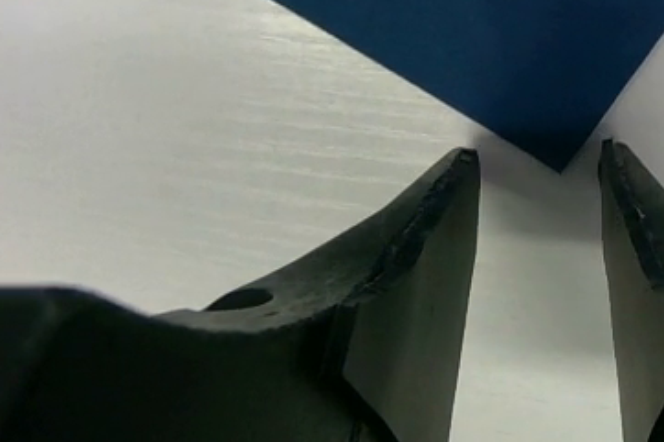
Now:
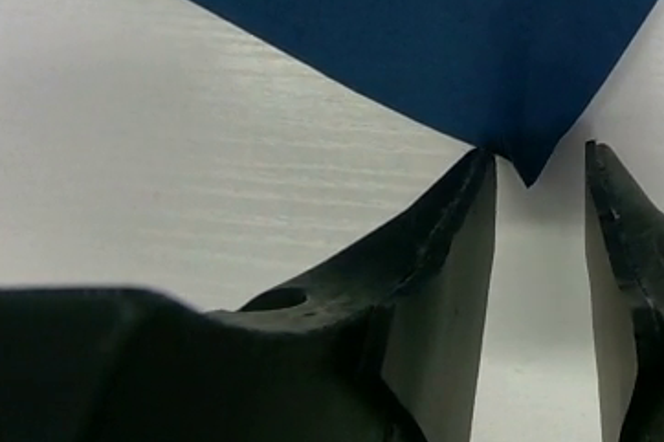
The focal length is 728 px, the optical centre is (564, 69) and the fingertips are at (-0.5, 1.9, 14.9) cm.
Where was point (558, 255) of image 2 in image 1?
[575, 253]
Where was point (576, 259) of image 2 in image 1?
[594, 258]
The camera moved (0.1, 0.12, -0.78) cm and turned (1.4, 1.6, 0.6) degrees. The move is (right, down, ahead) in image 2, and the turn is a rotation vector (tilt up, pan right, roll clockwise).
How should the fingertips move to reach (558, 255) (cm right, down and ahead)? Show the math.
Same point in image 1: (575, 253)
Lens distortion: too large to triangulate
Depth by eye ~ 16.7 cm
Right of the camera = (x - centre x) * depth / focal length = (558 - 564) * 16.7 / 728 = -0.1 cm
Down from the camera = (y - centre y) * depth / focal length = (255 - 69) * 16.7 / 728 = 4.3 cm
From the fingertips = (right, down, depth) - fingertips = (-0.1, 4.3, 16.7) - (-0.5, 1.9, 14.9) = (0.4, 2.4, 1.8) cm
Between the fingers? no
